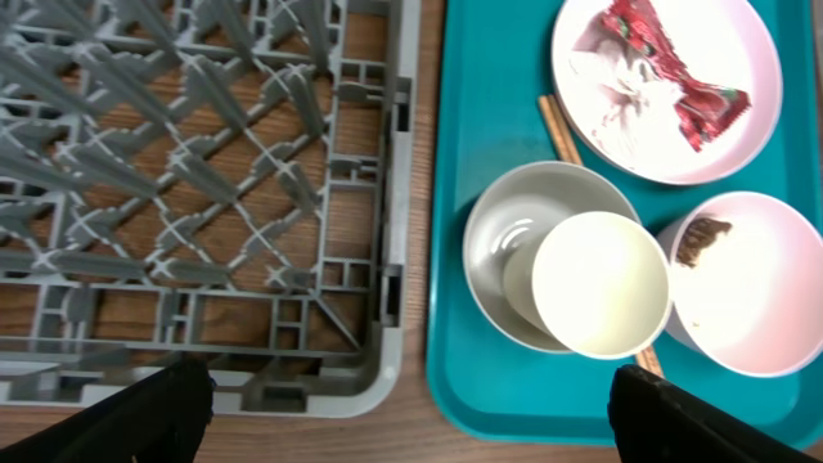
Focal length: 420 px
[request] Reply with right or left: which side of the small pale pink bowl seen at (778,345) is the white cup on in the image?
[reply] Left
[request] Judging by the image, which way, down or up, should the white cup go to reach the small pale pink bowl seen at (778,345)?
[reply] Down
[request] Would the fingertips overshoot the level of the small pale pink bowl seen at (778,345) were the gripper moved 3 inches forward along its axis? Answer yes or no.
[reply] No
